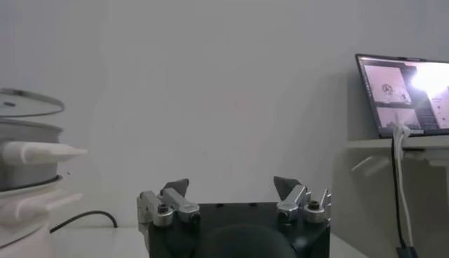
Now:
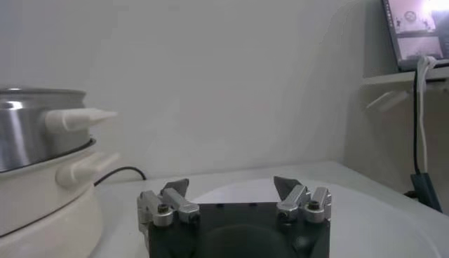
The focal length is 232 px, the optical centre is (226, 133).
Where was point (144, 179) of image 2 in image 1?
[115, 226]
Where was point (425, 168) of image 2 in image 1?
[410, 241]
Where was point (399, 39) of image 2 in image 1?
[378, 108]
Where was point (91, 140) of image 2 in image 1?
[57, 177]
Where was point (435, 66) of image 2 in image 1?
[410, 136]
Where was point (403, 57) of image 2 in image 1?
[383, 125]
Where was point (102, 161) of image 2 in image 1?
[57, 200]
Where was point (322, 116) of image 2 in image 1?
[307, 176]
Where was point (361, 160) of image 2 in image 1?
[349, 226]
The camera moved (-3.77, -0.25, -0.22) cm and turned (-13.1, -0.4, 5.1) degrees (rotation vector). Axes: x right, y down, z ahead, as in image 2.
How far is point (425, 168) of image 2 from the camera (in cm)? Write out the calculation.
Same point in image 1: (410, 241)
Lens distortion: small
With the camera's turn undone = (410, 241) rotated by (13.1, 0.4, -5.1) degrees = (406, 167)
Disparity in x = 406 - 425 = -19 px
Pixels from centre = 406 - 226 = 180 px
Depth = (focal length * move right - pixels from centre * move ahead) / disparity = (232 * (-3.77) - 180 * (-0.22)) / (-19) = (-874.64 - (-39.6)) / (-19) = -835.04 / (-19) = 43.9 cm
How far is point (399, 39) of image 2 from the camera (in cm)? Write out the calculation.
Same point in image 1: (378, 108)
Lens distortion: small
With the camera's turn undone = (378, 108) rotated by (13.1, 0.4, -5.1) degrees = (384, 37)
Disparity in x = 384 - 399 = -15 px
Pixels from centre = 384 - 226 = 158 px
Depth = (focal length * move right - pixels from centre * move ahead) / disparity = (232 * (-3.77) - 158 * (-0.22)) / (-15) = (-874.64 - (-34.76)) / (-15) = -839.88 / (-15) = 56.0 cm
